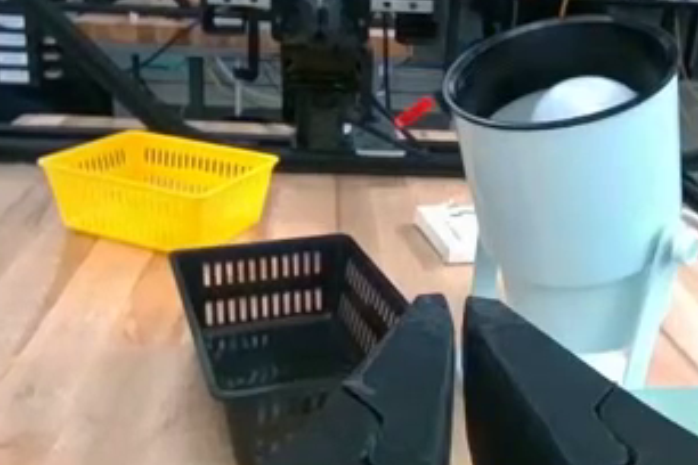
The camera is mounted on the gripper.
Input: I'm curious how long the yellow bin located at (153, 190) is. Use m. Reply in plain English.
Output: The physical length of the yellow bin located at (153, 190) comes to roughly 0.162 m.
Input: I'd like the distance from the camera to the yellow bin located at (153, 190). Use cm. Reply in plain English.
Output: The distance between the lens and the yellow bin located at (153, 190) is 52.6 cm.
